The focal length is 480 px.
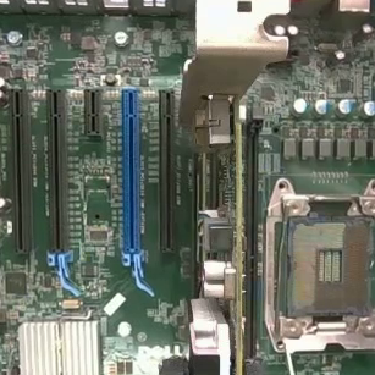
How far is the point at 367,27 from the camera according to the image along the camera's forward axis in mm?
276

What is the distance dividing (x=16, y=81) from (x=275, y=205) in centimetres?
16.2

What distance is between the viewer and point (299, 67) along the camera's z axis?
0.28 meters

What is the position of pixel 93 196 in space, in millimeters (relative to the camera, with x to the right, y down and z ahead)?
(-53, 5, 274)

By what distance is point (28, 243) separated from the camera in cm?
26.7

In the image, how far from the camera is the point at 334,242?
0.28 m

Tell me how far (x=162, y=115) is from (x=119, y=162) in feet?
0.12

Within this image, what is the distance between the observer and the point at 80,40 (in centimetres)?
27.4

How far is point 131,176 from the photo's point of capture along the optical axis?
0.27 meters

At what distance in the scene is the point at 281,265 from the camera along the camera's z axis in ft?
0.92

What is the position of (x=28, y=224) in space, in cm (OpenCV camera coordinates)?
(-8.9, 2.1, 26.9)

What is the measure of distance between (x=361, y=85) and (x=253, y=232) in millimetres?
106

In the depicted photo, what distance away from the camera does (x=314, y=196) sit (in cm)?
27.7

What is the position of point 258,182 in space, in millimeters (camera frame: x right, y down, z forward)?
(41, -2, 280)

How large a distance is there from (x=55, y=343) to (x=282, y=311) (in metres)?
0.13

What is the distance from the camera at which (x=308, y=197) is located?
278mm

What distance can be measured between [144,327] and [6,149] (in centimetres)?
12.8
